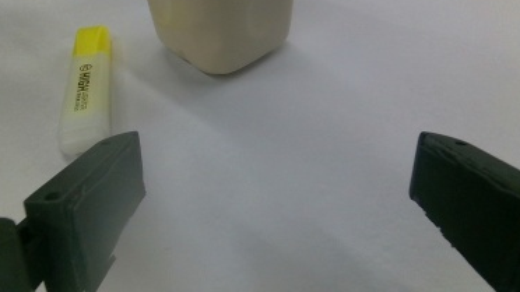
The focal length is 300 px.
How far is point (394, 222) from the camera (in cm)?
13.4
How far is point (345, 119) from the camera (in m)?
0.178
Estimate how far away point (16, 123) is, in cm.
18.0
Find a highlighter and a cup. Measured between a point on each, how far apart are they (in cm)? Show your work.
Highlighter: at (85, 94), depth ~ 17.3 cm
Cup: at (222, 13), depth ~ 16.7 cm
Gap in the image plane ~ 9.1 cm
Depth gap = 17.3 - 16.7 = 0.6 cm
Total distance = sqrt(gap in the image plane**2 + depth gap**2) = sqrt(9.1**2 + 0.6**2) = 9.1 cm
